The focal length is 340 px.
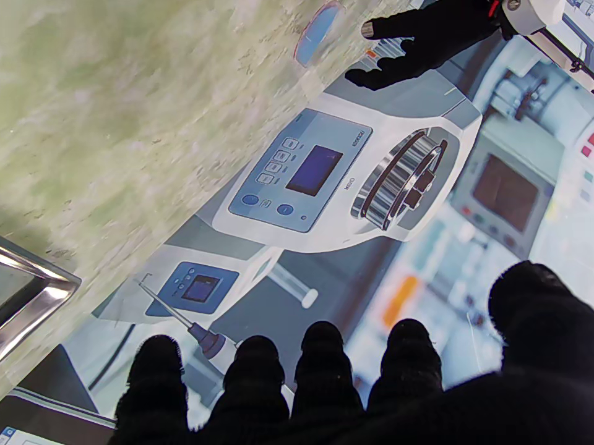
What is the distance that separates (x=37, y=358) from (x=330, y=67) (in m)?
0.644

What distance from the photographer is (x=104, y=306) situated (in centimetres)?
55.8

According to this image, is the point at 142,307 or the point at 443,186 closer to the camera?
the point at 142,307

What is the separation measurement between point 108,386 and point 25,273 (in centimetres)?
33.0

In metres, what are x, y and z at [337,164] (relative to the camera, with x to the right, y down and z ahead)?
(0.090, -0.126, 0.735)

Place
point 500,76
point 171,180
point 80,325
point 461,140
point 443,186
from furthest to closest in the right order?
point 500,76
point 461,140
point 443,186
point 80,325
point 171,180

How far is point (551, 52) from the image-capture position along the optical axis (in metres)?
1.206

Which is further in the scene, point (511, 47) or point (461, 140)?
point (511, 47)

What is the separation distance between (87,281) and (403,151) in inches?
26.50

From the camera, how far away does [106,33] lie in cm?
18.3

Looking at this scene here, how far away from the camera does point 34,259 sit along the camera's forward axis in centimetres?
23.8

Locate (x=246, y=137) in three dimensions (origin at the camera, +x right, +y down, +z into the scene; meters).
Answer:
(-0.075, -0.129, 0.519)

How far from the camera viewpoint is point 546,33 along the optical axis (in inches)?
48.93

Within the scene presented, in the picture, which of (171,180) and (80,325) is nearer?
(171,180)

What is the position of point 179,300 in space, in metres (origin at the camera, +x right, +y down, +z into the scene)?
(-0.197, 0.131, 0.580)

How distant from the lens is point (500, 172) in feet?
2.781

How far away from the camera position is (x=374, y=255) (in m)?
0.676

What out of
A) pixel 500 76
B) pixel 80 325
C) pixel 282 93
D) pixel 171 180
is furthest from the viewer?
pixel 500 76

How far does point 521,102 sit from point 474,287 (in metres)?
0.640

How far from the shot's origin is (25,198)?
22.1cm

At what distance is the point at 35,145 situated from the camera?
7.81 inches

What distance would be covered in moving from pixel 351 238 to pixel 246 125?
0.319m

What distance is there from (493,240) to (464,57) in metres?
0.584
